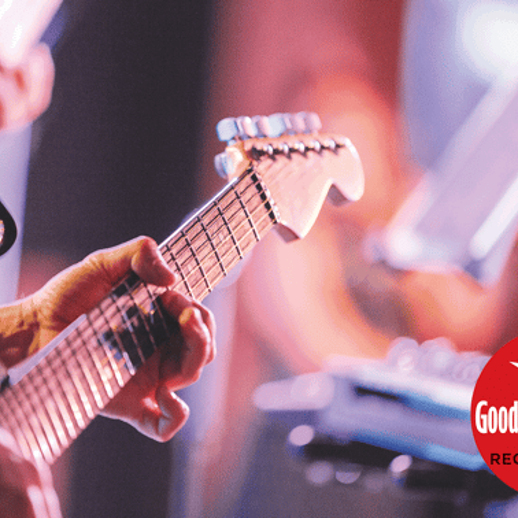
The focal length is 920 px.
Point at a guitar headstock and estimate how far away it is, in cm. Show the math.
Position in the image: (292, 165)
Edges: (217, 125), (358, 198)
Size in pixels = √((358 − 217)² + (198 − 125)²) = 159 px
Physical size ≈ 12.4 cm
Depth = focal length × physical size / size in pixels = 920 × 12.4 / 159 = 71.7 cm
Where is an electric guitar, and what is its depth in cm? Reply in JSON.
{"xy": [129, 307], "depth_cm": 63.4}
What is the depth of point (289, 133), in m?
0.74
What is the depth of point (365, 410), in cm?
108.1
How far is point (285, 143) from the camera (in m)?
0.72
